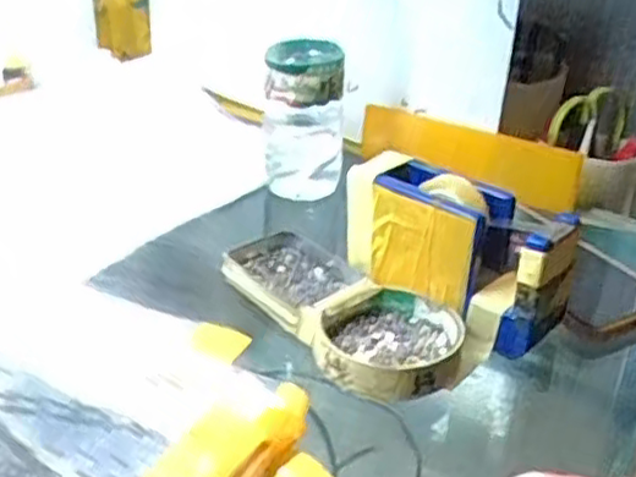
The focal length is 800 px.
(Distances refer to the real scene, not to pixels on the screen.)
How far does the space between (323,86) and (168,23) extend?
1.737ft

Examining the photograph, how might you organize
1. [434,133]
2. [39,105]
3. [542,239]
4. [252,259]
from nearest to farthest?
1. [542,239]
2. [252,259]
3. [434,133]
4. [39,105]

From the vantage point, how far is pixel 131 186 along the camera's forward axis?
824mm

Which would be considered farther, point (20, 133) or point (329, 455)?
point (20, 133)

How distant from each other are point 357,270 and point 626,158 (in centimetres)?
29.4

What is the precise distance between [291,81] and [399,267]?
0.586 feet

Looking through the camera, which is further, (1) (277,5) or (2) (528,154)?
(1) (277,5)

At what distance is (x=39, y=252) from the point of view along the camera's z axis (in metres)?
0.831

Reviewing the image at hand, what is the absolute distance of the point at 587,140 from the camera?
723 mm

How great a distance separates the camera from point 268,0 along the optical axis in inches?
35.30

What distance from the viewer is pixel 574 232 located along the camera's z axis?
43.9 centimetres

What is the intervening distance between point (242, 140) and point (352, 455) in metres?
0.332

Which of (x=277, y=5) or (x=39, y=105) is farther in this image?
(x=277, y=5)

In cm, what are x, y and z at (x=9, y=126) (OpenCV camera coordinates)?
(-30.9, -11.2, 78.5)

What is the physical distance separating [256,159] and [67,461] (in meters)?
0.483

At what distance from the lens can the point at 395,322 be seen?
489 mm

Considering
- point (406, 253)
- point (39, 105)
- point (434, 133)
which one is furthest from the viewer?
point (39, 105)

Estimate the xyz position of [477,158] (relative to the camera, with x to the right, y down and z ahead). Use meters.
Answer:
(0.137, -0.069, 0.690)

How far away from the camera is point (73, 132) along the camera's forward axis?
80.4 centimetres

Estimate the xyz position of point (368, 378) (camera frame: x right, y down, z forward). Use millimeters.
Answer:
(27, 75, 426)

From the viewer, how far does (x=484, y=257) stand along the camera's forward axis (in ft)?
1.607

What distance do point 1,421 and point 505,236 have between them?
0.288 m

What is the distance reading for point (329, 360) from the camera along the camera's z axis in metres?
0.439
